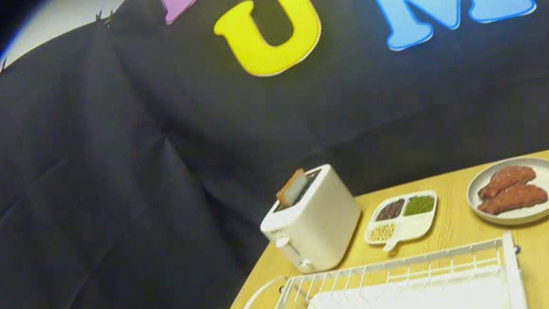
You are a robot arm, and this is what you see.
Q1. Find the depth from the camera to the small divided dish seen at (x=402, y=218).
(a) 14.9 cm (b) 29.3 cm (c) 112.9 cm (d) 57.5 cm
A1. d

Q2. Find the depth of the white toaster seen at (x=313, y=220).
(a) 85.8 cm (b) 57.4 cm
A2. b

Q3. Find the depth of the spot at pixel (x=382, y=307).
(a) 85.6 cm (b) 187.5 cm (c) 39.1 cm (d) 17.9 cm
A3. c

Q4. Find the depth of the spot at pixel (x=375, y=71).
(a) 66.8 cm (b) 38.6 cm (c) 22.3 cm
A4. a

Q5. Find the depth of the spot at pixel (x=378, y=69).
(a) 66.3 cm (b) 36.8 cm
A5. a

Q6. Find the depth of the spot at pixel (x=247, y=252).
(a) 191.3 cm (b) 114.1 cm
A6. b

